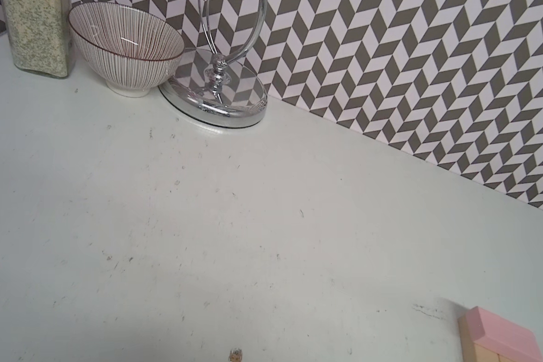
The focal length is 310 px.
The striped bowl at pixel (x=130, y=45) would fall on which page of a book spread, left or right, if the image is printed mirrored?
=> right
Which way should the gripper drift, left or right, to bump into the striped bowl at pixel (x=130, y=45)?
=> left
